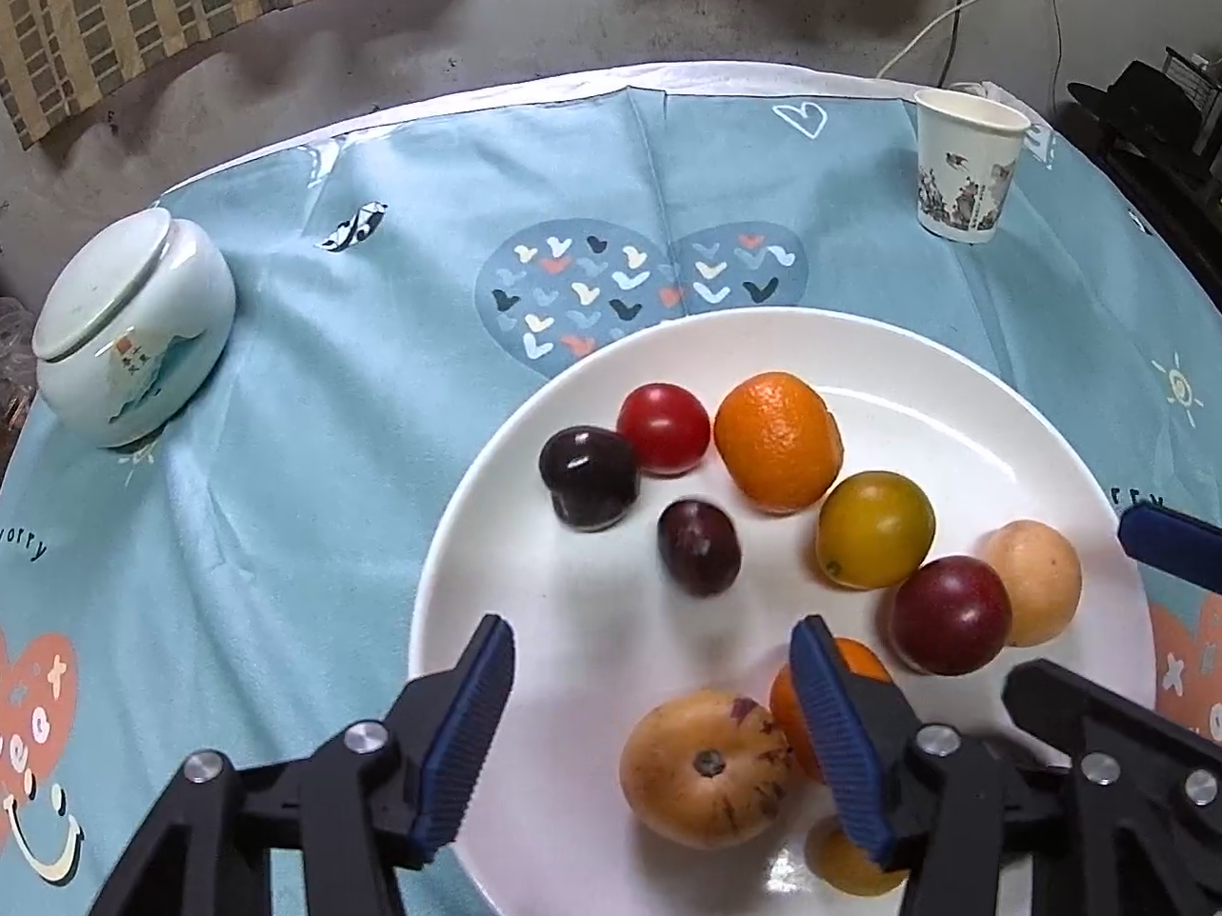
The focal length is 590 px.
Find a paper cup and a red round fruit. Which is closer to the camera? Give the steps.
Paper cup: pixel (970, 139), depth ≈ 24.3 cm
Red round fruit: pixel (662, 418), depth ≈ 19.4 cm
Compare the depths: 19.4 < 24.3
Answer: red round fruit
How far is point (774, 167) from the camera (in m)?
0.324
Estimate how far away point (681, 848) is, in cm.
14.9
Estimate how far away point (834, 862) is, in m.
0.133
